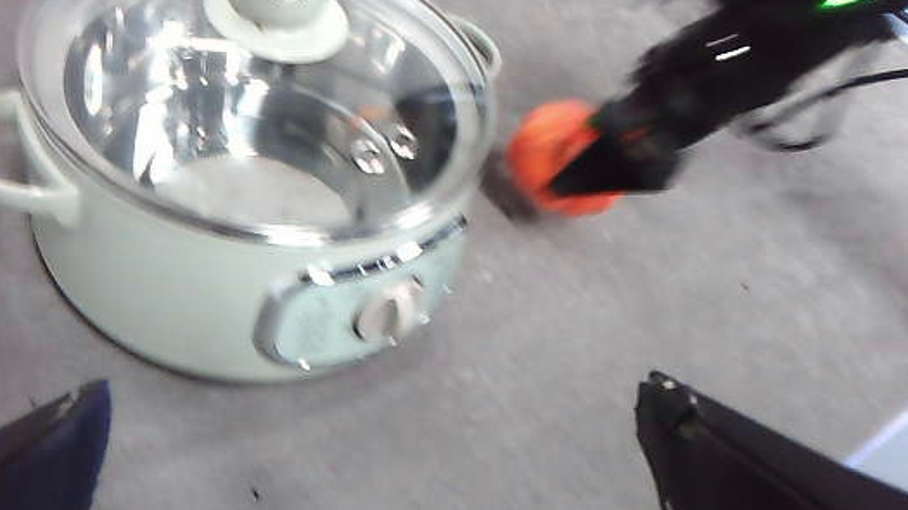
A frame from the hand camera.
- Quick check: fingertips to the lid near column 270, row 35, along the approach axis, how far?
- About 10.4 inches.
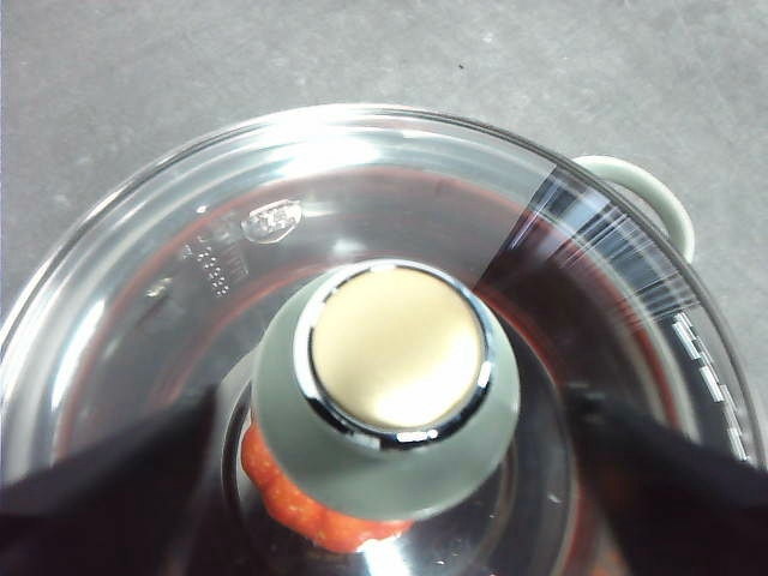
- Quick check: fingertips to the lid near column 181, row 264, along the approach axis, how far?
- About 3.0 inches.
